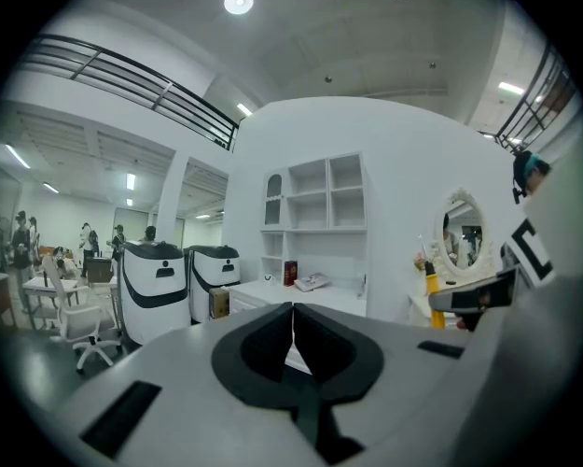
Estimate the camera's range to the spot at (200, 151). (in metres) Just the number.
1.818
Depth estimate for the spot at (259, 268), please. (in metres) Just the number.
1.415
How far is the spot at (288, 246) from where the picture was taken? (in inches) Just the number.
52.7
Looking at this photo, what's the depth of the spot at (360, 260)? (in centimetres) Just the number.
115.6
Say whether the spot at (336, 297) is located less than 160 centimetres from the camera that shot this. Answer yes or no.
yes
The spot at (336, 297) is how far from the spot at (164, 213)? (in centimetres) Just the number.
220.4
